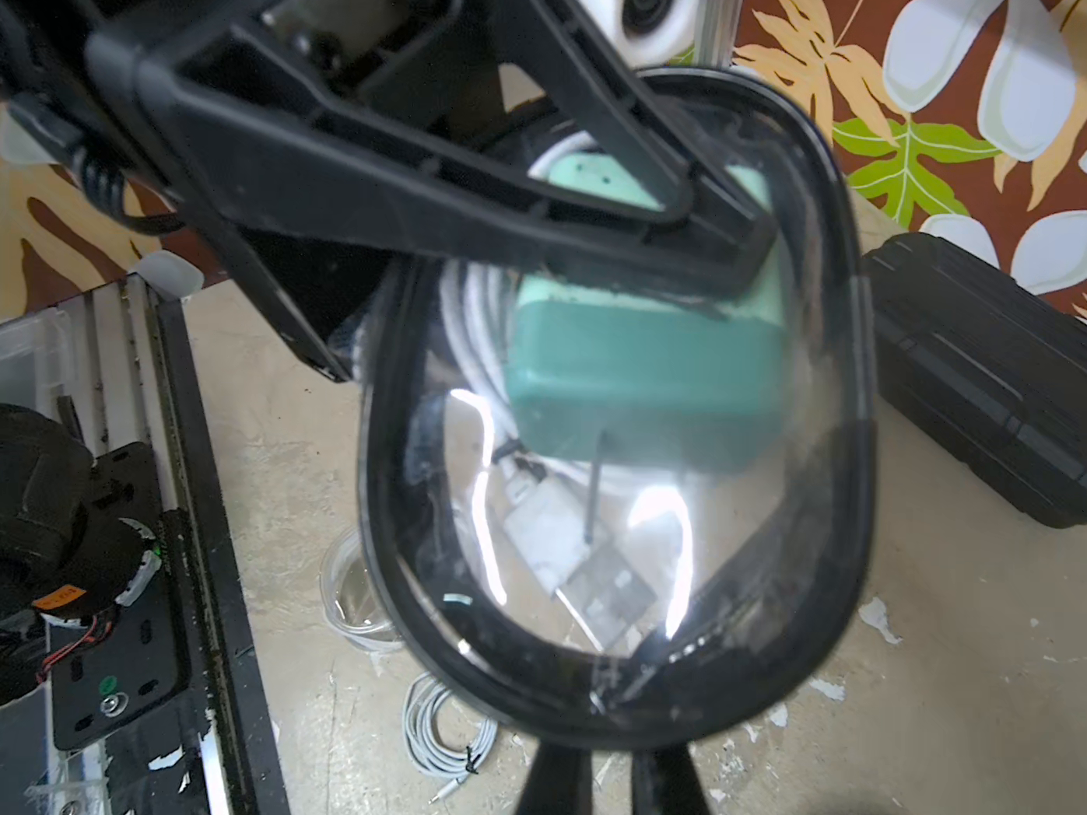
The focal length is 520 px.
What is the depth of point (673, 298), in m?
0.075
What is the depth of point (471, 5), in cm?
8.7
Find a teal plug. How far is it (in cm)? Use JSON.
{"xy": [615, 351], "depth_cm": 7.2}
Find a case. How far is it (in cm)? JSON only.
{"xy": [1039, 404], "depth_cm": 38.2}
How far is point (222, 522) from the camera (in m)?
0.402
